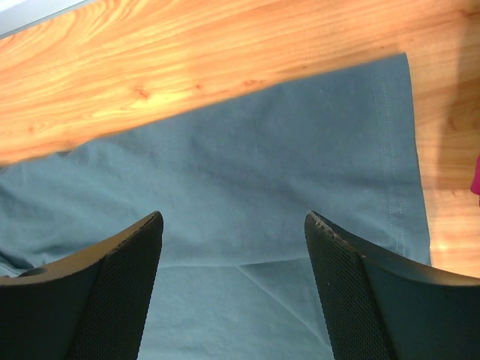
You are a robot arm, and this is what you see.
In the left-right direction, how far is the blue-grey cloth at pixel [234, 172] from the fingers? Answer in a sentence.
To be in line with the blue-grey cloth, the fingertips should slide 0.001 m left.
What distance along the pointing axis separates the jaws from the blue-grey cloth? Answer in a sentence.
The blue-grey cloth lies ahead of the gripper tips, along the gripper axis, by 0.076 m.
